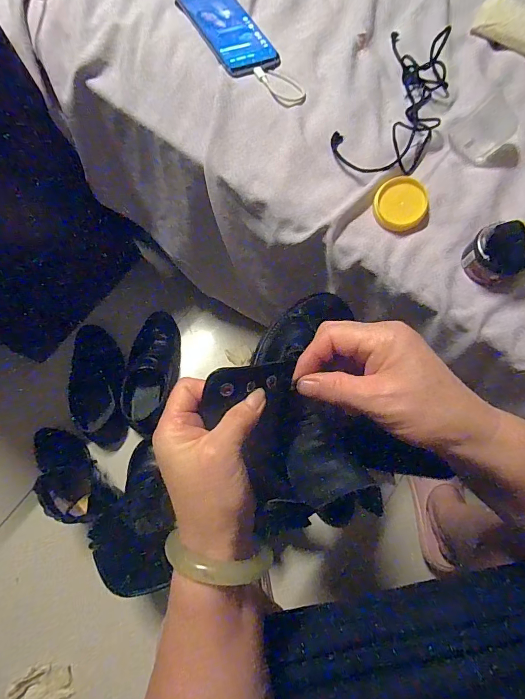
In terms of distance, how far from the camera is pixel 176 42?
0.45 m

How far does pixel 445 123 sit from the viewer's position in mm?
418

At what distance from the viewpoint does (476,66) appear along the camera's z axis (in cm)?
45.6

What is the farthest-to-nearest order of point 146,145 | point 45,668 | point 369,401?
1. point 45,668
2. point 146,145
3. point 369,401

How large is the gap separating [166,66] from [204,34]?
0.07 meters

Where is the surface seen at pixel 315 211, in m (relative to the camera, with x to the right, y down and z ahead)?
(0.061, -0.158, 0.418)

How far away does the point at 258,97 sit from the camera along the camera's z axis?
17.09 inches

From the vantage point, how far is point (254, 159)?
1.430ft

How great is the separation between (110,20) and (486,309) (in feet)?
1.86

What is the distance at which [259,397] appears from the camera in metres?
0.27

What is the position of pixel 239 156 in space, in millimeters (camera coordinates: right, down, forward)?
(-27, -231, 440)

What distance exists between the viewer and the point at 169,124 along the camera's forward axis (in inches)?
17.86

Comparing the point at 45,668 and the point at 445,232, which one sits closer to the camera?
the point at 445,232

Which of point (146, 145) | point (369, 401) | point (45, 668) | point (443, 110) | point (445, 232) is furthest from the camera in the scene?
point (45, 668)

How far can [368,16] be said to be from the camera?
468 millimetres

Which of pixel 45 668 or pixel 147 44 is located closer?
pixel 147 44

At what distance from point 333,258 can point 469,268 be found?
0.14 meters

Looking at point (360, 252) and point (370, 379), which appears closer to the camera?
point (370, 379)

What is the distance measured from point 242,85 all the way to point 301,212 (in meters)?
0.17

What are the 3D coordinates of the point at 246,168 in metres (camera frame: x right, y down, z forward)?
(-0.019, -0.217, 0.438)

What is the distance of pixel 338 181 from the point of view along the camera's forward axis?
1.370 feet

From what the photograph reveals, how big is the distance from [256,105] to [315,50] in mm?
119

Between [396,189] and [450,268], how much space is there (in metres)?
0.10
